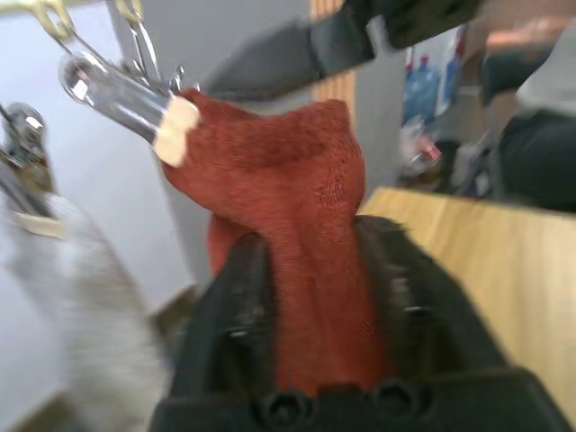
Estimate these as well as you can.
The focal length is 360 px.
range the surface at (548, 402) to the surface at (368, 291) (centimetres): 4.6
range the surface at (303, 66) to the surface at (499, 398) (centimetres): 11.6
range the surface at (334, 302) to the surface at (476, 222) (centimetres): 40.9
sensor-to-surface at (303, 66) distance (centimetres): 13.0
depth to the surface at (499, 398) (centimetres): 5.1
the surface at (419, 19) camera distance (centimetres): 12.1
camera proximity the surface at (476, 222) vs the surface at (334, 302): surface at (334, 302)
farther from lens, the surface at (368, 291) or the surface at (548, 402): surface at (368, 291)
